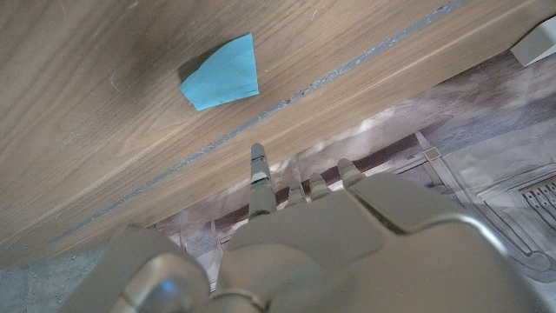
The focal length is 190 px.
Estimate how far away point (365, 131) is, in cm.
49.9
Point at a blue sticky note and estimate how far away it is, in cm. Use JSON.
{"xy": [222, 83], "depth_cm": 20.1}
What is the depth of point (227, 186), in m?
0.58
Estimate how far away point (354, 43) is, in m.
0.23
